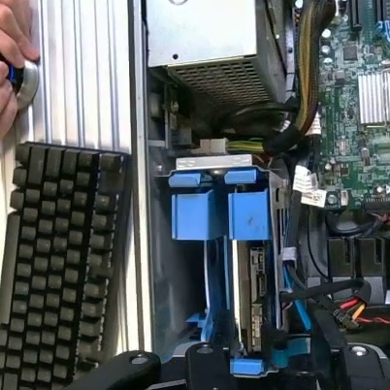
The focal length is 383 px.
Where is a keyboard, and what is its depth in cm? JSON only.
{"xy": [56, 278], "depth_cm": 38.2}
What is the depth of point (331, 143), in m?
0.340
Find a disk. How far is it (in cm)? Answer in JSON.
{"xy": [231, 231], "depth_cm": 21.4}
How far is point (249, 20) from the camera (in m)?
0.205
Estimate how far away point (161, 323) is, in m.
0.229
